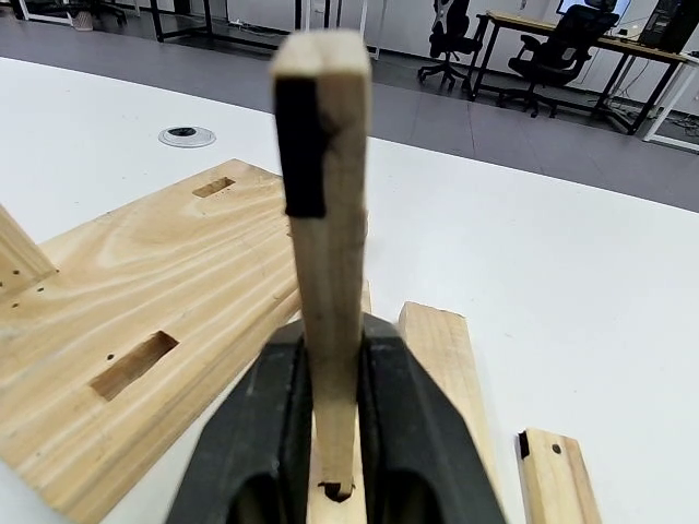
Pick the farther one: the point at (590, 486) or the point at (111, 174).
(A) the point at (111, 174) (B) the point at (590, 486)
Answer: (A) the point at (111, 174)
Is the point at (229, 417) further away from the camera than the point at (481, 176)?
(A) No (B) Yes
Answer: (A) No
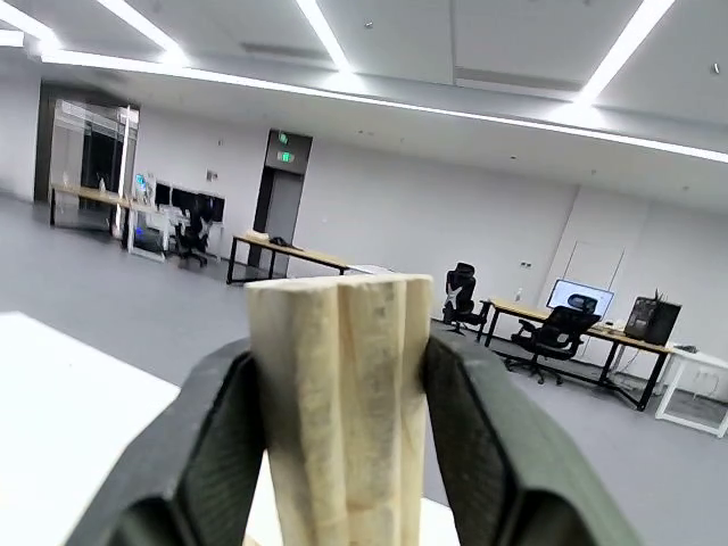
Pick the farther one: the point at (390, 454) or the point at (182, 404).
(A) the point at (390, 454) (B) the point at (182, 404)
Answer: (A) the point at (390, 454)
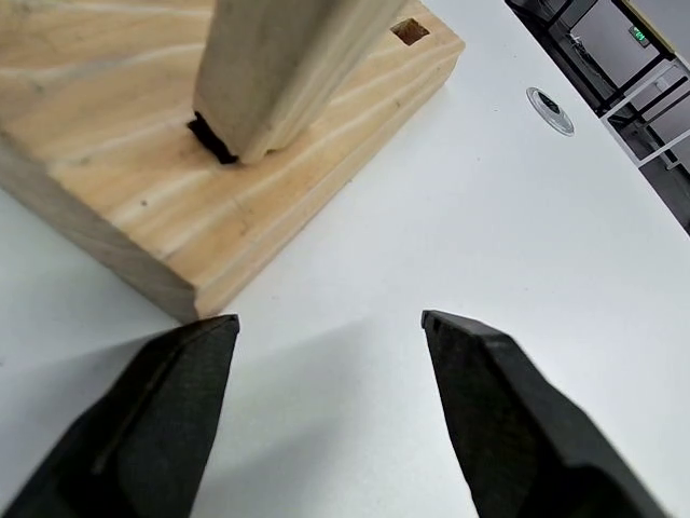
Pick the farther one: the point at (293, 338) or the point at (123, 185).
(A) the point at (293, 338) (B) the point at (123, 185)
Answer: (A) the point at (293, 338)
